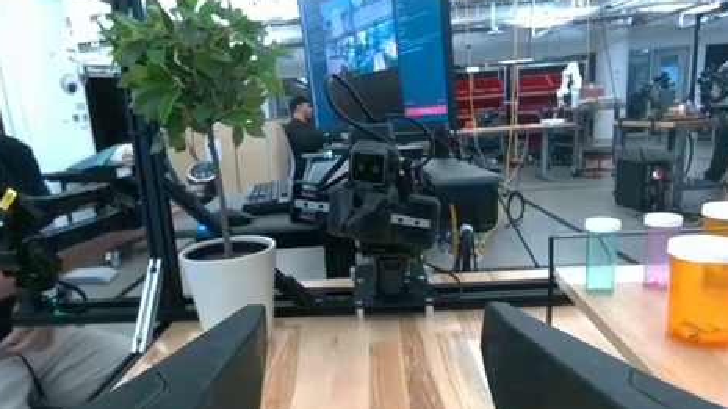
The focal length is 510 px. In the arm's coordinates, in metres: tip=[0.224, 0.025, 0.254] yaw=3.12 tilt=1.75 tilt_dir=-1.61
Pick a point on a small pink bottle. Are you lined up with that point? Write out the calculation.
Small pink bottle: at (661, 223)
Where the gripper would land, going straight down: below the picture
Offset right in the picture ≈ 0.263 m
Offset up in the picture ≈ 0.312 m
Picture right, in the arm's axes = (cos(yaw), sin(yaw)) = (cos(3.12), sin(3.12)) = (-1.000, 0.022)
Picture up, in the arm's axes = (-sin(yaw), cos(yaw)) = (-0.022, -1.000)
Move = offset right × picture right + offset up × picture up = 0.263 × (-1.000, 0.022) + 0.312 × (-0.022, -1.000) = (-0.270, -0.306) m
Target = tip + move = (0.224, 0.025) + (-0.270, -0.306) = (-0.046, -0.281) m
Distance to move = √((-0.270)² + (-0.306)²) = 0.408 m
Lined up (within 0.02 m)? 0.408 ≥ 0.02, so no
